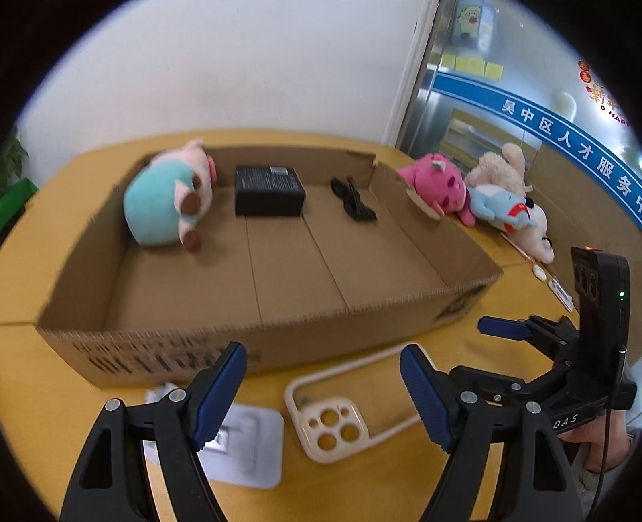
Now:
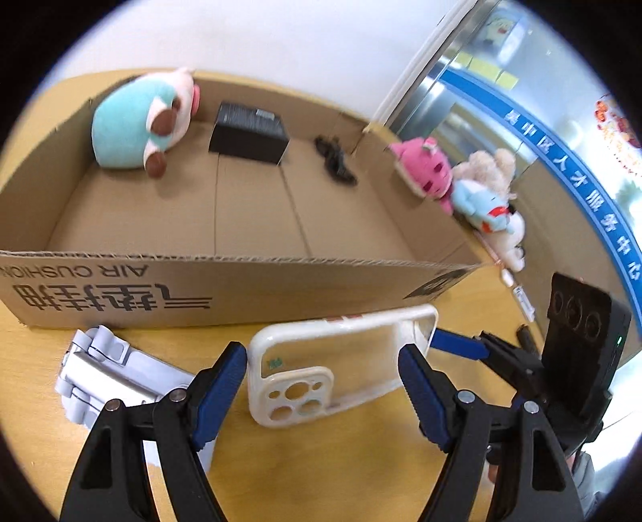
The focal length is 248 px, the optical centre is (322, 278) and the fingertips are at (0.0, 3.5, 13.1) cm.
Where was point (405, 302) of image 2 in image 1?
[435, 323]
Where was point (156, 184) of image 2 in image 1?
[195, 256]
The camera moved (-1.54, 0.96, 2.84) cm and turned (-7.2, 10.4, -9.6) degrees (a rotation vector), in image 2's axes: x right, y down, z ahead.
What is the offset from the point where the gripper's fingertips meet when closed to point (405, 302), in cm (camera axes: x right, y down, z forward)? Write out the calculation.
Same point in image 1: (435, 323)
Lens distortion: too large to triangulate
Depth ≈ 24.4 cm
Right of the camera ≈ 8.5 cm
Down from the camera ≈ 2.5 cm
From the fingertips = (right, down, depth) − fingertips = (8.5, 2.5, 24.4) − (0.0, 3.5, 13.1) = (8.5, -1.0, 11.3) cm
Between the fingers? no
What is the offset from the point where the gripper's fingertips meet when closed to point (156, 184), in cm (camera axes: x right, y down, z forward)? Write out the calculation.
Same point in image 1: (195, 256)
Lens distortion: too large to triangulate
Depth ≈ 19.5 cm
Right of the camera ≈ -16.7 cm
Down from the camera ≈ -9.4 cm
From the fingertips = (right, down, depth) − fingertips = (-16.7, -9.4, 19.5) − (0.0, 3.5, 13.1) = (-16.7, -12.9, 6.4) cm
Between the fingers? no
